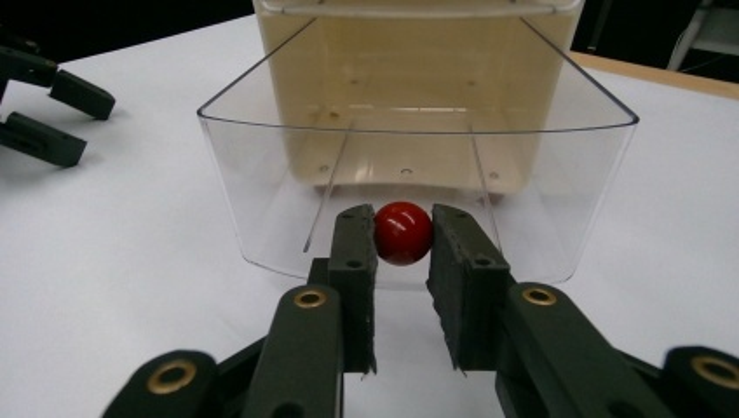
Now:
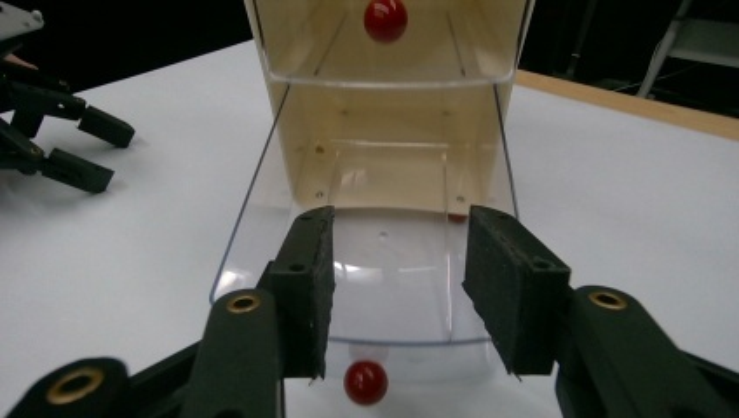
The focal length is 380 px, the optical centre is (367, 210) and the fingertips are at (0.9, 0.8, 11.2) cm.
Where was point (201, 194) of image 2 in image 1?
[185, 169]
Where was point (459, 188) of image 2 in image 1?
[492, 163]
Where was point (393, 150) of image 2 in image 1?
[411, 120]
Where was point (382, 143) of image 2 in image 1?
[399, 112]
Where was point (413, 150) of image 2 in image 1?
[436, 120]
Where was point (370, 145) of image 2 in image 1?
[385, 112]
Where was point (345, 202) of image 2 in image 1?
[355, 177]
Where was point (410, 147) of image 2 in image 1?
[432, 116]
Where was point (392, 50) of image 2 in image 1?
out of view
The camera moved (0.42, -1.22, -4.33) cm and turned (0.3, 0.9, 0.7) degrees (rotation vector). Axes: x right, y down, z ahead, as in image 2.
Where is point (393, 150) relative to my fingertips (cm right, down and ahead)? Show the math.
In image 1: (411, 120)
Lens distortion: small
With the camera's turn undone = (411, 120) rotated by (-0.3, -0.9, -0.7) degrees = (404, 122)
Parallax in y = 122 − 150 = -28 px
Pixels from centre = 122 − 210 = -88 px
Depth = (focal length × move down − pixels from centre × move ahead) / parallax = (380 × (-1.22) − (-88) × (-4.33)) / (-28) = (-463.6 − 381.04) / (-28) = -844.64 / (-28) = 30.2 cm
Right of the camera = (x − centre x) × depth / focal length = (393 − 367) × 30.2 / 380 = 2.1 cm
Down from the camera = (y − centre y) × depth / focal length = (150 − 210) × 30.2 / 380 = -4.8 cm
Offset = (right, down, depth) − fingertips = (2.1, -4.8, 30.2) − (0.9, 0.8, 11.2) = (1.2, -5.6, 19.0) cm
Between the fingers? no
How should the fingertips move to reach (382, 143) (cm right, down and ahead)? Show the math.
In image 1: (399, 112)
Lens distortion: small
With the camera's turn undone = (399, 112) rotated by (-0.3, -0.9, -0.7) degrees = (392, 114)
Parallax in y = 114 − 143 = -29 px
Pixels from centre = 114 − 210 = -96 px
Depth = (focal length × move down − pixels from centre × move ahead) / parallax = (380 × (-1.22) − (-96) × (-4.33)) / (-29) = (-463.6 − 415.68) / (-29) = -879.28 / (-29) = 30.3 cm
Right of the camera = (x − centre x) × depth / focal length = (382 − 367) × 30.3 / 380 = 1.2 cm
Down from the camera = (y − centre y) × depth / focal length = (143 − 210) × 30.3 / 380 = -5.3 cm
Offset = (right, down, depth) − fingertips = (1.2, -5.3, 30.3) − (0.9, 0.8, 11.2) = (0.3, -6.1, 19.1) cm
Between the fingers? no
